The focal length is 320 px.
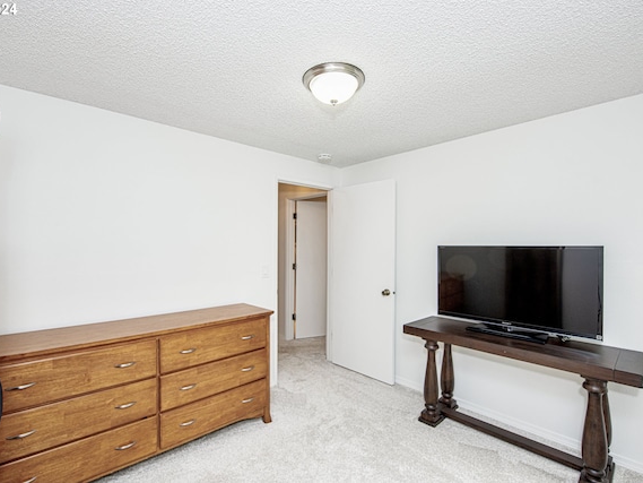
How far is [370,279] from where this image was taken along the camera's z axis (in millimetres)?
3539

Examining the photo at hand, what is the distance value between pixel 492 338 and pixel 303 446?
1.55 meters

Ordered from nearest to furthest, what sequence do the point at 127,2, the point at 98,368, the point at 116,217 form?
the point at 127,2, the point at 98,368, the point at 116,217

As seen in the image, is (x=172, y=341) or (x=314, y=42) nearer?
(x=314, y=42)

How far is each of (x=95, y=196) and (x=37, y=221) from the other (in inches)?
14.2

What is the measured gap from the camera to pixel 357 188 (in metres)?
3.68

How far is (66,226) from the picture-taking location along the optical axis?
7.27ft

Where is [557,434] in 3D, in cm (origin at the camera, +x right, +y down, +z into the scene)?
(173, 141, 234)

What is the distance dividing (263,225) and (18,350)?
198cm

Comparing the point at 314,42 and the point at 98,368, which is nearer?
the point at 314,42

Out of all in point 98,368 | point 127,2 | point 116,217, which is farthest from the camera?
point 116,217

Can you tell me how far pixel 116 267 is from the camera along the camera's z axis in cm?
242

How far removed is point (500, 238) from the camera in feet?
8.77

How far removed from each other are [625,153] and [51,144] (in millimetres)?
3780

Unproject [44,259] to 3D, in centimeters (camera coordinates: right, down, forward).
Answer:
(-179, 12, 214)

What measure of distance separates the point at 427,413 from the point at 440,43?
2.61 m

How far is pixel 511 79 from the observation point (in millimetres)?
1866

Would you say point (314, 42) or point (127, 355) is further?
point (127, 355)

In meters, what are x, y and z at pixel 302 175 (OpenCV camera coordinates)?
(-0.21, -0.73, 3.62)

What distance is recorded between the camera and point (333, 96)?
1.84 metres

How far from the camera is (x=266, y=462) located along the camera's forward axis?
2.15m

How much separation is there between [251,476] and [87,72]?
2576 mm

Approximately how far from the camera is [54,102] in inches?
86.2
